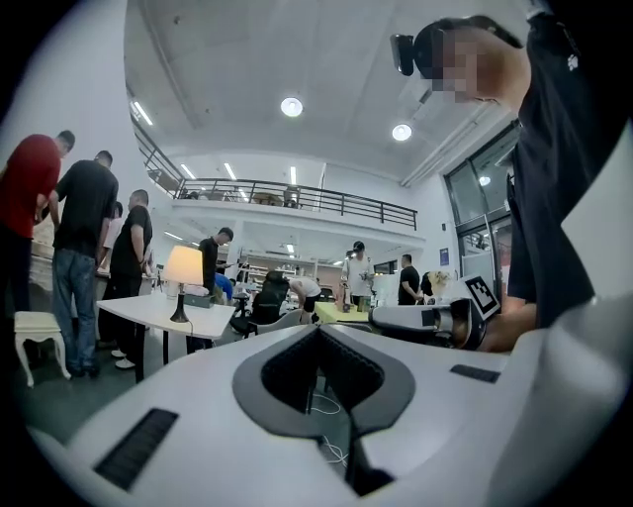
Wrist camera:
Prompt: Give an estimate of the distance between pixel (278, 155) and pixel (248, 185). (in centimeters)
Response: The distance is about 140.9 cm.

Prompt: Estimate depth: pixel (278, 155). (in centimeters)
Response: Looks like 428.4 cm.

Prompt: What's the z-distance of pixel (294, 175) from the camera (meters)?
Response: I'd estimate 5.152 m.

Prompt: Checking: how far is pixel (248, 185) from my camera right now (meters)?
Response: 4.015 m or so.

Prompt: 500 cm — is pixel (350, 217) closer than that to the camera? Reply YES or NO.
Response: YES.

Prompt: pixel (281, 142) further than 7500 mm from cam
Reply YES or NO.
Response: NO.

